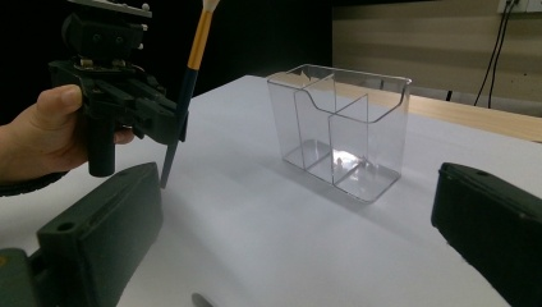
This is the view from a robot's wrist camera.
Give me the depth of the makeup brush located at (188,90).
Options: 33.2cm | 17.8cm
17.8cm

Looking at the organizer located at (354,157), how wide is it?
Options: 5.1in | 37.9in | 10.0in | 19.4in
5.1in

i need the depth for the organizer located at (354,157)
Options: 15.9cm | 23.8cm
23.8cm

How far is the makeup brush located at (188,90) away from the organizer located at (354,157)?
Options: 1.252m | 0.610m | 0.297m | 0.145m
0.145m

